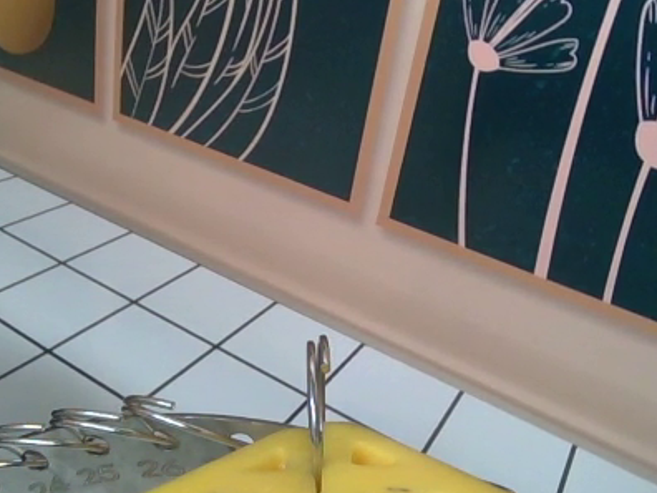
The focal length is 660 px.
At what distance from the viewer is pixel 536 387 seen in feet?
1.973

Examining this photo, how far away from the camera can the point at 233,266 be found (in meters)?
0.717

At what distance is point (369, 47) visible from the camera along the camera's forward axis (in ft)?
1.879

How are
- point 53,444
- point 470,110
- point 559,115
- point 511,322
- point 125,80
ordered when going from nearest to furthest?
point 53,444 → point 559,115 → point 470,110 → point 511,322 → point 125,80

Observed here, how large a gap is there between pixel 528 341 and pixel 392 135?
0.220 m

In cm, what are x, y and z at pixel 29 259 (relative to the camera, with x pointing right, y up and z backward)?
(-30.4, -1.3, -65.2)

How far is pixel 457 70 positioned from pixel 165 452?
19.38 inches

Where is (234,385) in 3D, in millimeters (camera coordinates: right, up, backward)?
(-78, -115, -544)

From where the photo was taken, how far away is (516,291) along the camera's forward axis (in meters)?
0.582

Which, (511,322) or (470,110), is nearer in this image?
(470,110)

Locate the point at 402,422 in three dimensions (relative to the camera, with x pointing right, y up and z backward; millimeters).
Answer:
(60, -143, -541)

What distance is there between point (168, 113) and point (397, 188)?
0.279 metres

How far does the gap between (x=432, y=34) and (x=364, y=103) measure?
0.289ft

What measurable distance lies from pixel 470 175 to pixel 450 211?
39 millimetres

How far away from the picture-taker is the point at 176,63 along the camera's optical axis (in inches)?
26.94

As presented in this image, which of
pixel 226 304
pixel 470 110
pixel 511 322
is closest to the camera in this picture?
pixel 470 110

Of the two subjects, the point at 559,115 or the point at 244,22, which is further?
the point at 244,22

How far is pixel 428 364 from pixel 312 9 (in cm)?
34.4

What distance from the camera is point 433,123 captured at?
56.7 cm

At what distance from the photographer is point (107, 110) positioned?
759mm

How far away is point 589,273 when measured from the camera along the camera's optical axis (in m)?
0.545

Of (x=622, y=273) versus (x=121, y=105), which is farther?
(x=121, y=105)

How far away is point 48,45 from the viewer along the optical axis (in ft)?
2.534
